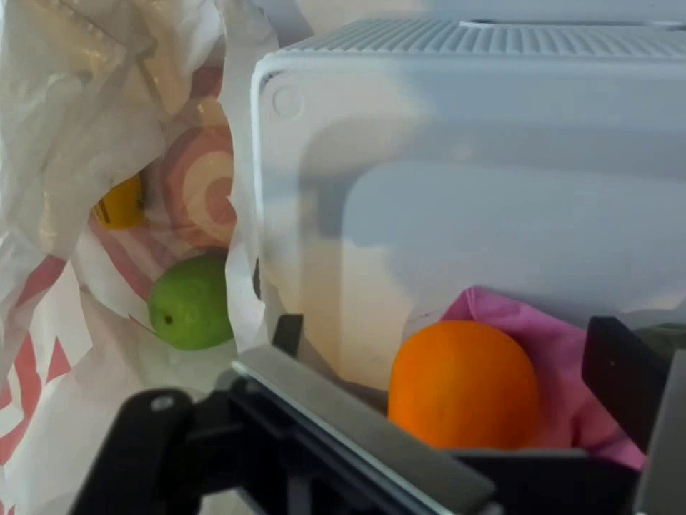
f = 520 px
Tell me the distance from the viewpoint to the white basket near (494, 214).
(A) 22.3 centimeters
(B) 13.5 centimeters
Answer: A
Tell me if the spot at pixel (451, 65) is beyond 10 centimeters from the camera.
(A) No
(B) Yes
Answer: B
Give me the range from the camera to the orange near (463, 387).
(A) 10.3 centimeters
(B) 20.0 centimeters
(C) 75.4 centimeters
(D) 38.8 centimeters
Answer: B
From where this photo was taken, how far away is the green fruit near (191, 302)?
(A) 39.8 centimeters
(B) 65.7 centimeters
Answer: A
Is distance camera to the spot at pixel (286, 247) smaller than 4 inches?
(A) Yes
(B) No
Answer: B
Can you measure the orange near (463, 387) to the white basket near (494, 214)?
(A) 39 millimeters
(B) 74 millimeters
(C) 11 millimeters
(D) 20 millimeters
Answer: B
